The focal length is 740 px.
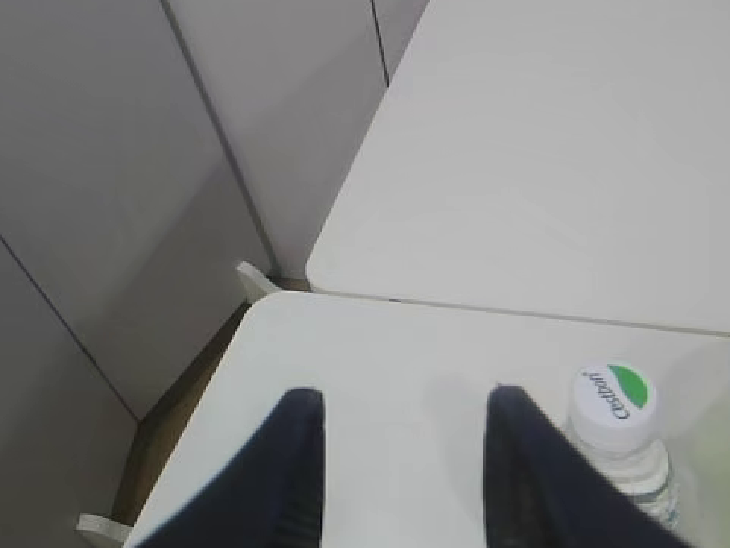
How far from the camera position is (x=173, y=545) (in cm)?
7.7

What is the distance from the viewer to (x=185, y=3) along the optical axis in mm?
1161

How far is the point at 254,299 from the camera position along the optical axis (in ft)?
4.951

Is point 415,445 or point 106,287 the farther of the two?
point 106,287

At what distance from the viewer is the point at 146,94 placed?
1173 mm

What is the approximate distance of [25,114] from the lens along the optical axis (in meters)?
1.007

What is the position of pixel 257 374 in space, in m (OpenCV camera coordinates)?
(-0.077, 0.072, 0.545)

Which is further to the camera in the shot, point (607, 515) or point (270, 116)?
point (270, 116)

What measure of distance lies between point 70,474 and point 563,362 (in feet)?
2.944

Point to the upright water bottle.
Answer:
[619,430]

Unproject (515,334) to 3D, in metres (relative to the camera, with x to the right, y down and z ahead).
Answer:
(0.106, 0.043, 0.525)

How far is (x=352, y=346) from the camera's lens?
1.789 ft

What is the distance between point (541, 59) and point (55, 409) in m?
0.841

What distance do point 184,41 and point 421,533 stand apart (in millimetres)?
990

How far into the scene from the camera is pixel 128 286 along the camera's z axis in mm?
1244

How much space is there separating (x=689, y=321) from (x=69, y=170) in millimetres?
888

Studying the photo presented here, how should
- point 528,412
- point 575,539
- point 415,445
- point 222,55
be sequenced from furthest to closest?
point 222,55, point 415,445, point 528,412, point 575,539

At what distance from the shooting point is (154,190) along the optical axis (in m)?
1.237
